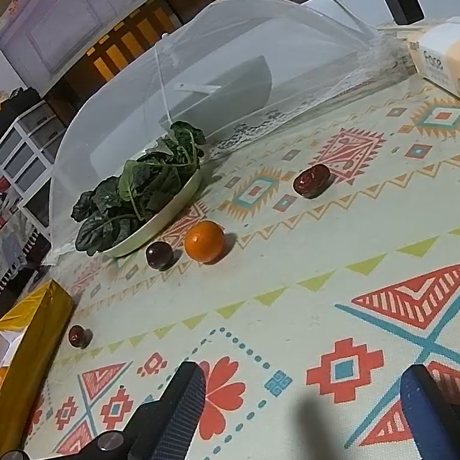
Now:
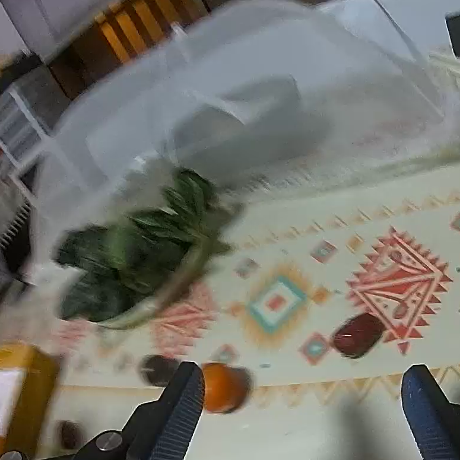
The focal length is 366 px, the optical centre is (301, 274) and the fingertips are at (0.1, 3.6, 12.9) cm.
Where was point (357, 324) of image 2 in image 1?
[312, 171]
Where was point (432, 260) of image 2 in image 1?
[372, 135]
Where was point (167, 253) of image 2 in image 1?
[168, 180]
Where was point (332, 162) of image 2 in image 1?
[295, 103]
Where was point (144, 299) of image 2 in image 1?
[150, 218]
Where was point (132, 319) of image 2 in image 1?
[140, 242]
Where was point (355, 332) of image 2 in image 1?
[310, 175]
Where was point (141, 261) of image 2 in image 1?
[146, 184]
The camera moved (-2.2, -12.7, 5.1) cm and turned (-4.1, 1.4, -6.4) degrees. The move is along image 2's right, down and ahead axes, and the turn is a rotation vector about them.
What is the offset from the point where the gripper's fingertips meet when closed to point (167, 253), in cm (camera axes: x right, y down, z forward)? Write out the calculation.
In image 1: (168, 180)
Lens distortion: too large to triangulate
Depth by eye ~ 29.2 cm
Right of the camera ~ -11.2 cm
Down from the camera ~ -1.7 cm
Offset = (right, down, depth) - fingertips = (-11.2, -1.7, 29.2) - (0.1, 3.6, 12.9) = (-11.3, -5.3, 16.3) cm
Between the fingers? no
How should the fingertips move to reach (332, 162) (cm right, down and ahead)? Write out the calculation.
In image 1: (295, 103)
Lens distortion: too large to triangulate
Depth by eye ~ 33.6 cm
Right of the camera ~ 3.0 cm
Down from the camera ~ -10.7 cm
Offset = (right, down, depth) - fingertips = (3.0, -10.7, 33.6) - (0.1, 3.6, 12.9) = (2.9, -14.3, 20.7) cm
Between the fingers? no
